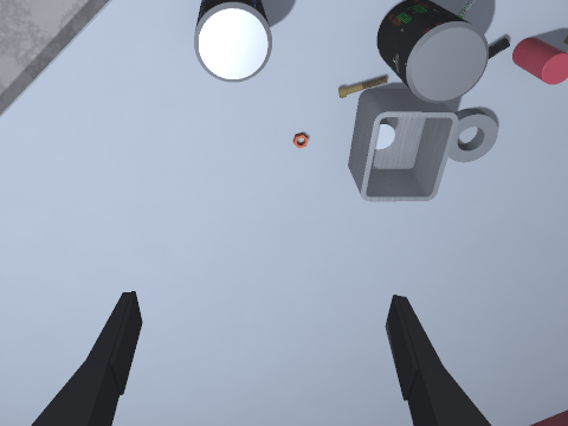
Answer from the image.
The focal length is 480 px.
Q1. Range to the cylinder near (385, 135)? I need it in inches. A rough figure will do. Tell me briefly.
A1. Somewhere near 22 inches.

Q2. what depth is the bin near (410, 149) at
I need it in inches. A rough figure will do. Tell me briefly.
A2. 24 inches from the camera.

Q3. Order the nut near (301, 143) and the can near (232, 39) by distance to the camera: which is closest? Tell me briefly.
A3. The can is closer.

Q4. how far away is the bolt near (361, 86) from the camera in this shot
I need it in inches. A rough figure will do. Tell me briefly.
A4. The depth is 22 inches.

